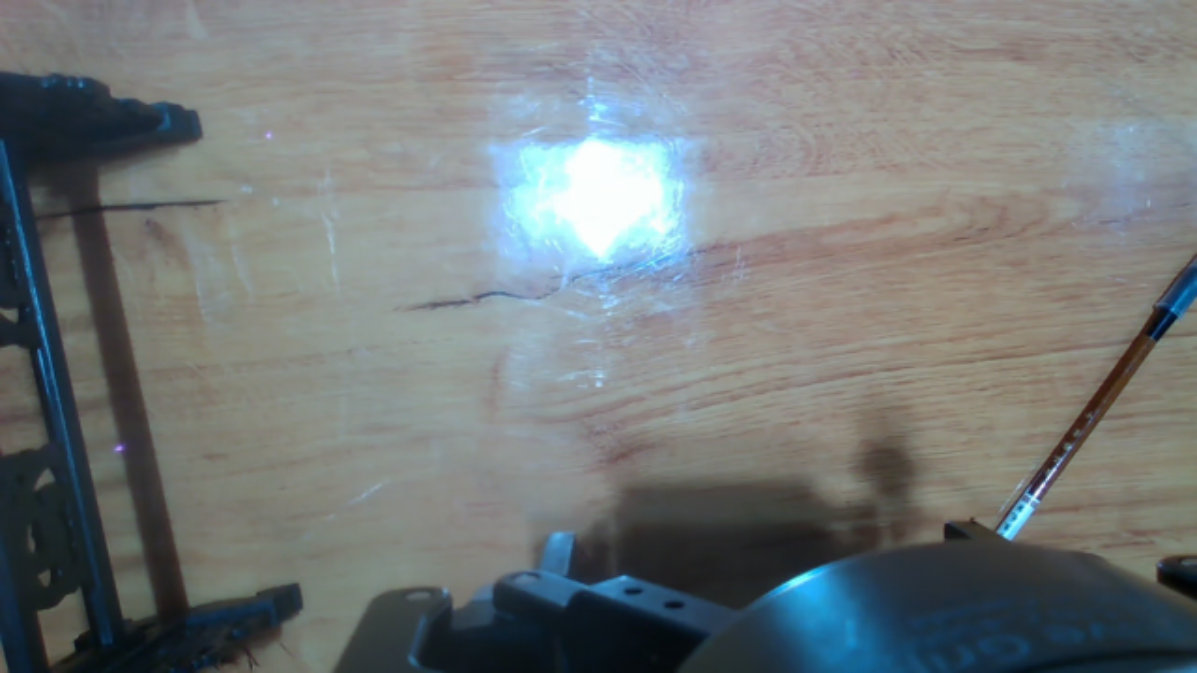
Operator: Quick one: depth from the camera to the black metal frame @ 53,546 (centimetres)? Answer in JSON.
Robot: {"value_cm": 33.7}
